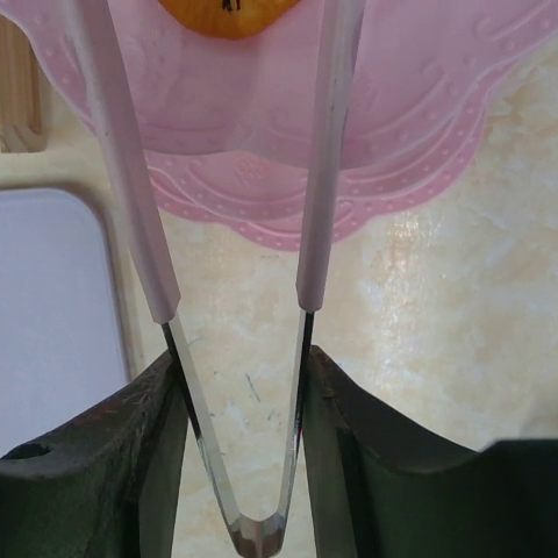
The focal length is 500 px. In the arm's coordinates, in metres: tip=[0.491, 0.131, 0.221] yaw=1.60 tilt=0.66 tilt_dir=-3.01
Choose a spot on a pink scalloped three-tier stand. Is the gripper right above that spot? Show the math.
Pink scalloped three-tier stand: at (430, 105)
Where the gripper would land: (275, 250)
Offset right in the picture ≈ 0.043 m
Offset up in the picture ≈ 0.067 m
Picture right, in the arm's axes = (cos(yaw), sin(yaw)) = (cos(1.60), sin(1.60)) = (-0.029, 1.000)
Picture up, in the arm's axes = (-sin(yaw), cos(yaw)) = (-1.000, -0.029)
Move = offset right * picture right + offset up * picture up = 0.043 * (-0.029, 1.000) + 0.067 * (-1.000, -0.029) = (-0.068, 0.041) m
New position = tip + move = (0.491, 0.131) + (-0.068, 0.041) = (0.423, 0.172) m
Length of the move = sqrt((-0.068)^2 + 0.041^2) = 0.079 m
Lined up (within 0.02 m)? 0.079 >= 0.02, so no
